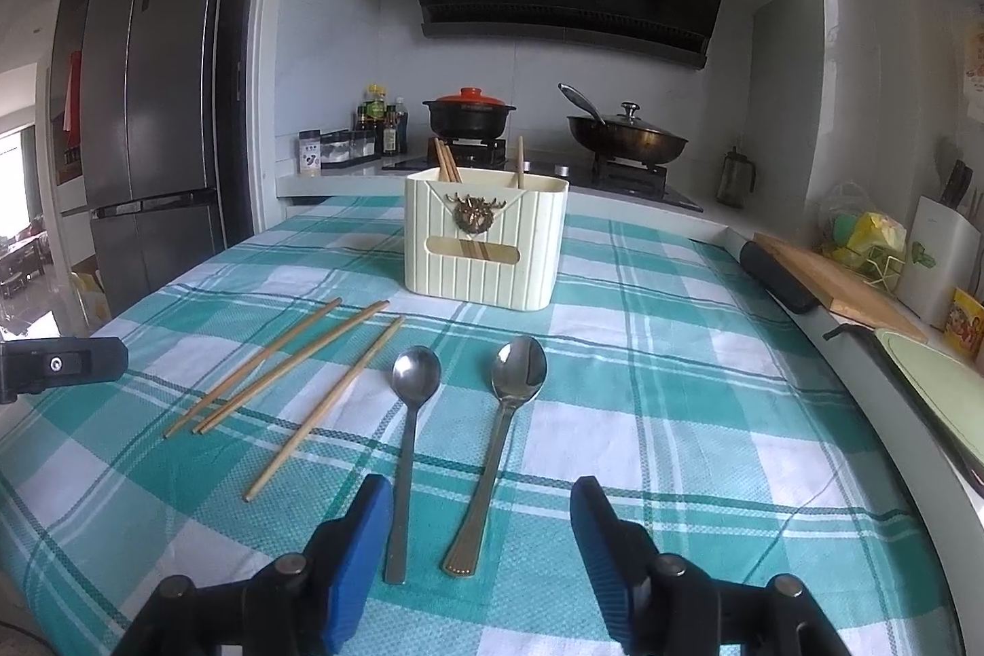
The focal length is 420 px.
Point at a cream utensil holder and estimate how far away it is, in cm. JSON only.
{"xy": [506, 265], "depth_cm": 39.9}
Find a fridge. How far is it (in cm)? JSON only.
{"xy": [189, 127], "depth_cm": 74.1}
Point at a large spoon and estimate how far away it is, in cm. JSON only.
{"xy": [518, 372], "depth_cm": 30.5}
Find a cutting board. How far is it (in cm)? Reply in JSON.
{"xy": [805, 262], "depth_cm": 48.0}
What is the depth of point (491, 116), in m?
0.927
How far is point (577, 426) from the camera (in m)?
0.281
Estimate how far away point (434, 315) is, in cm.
40.5
